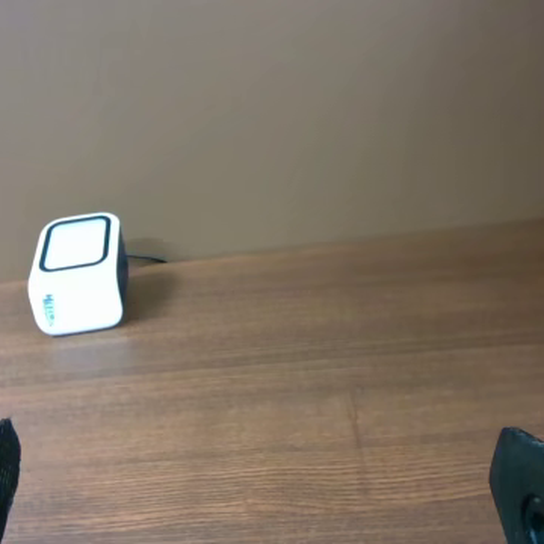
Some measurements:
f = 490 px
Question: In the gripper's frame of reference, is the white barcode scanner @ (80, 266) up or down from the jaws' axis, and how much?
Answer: The gripper should go 13.1 cm down.

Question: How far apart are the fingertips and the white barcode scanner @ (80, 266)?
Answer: Looks like 43.8 cm.

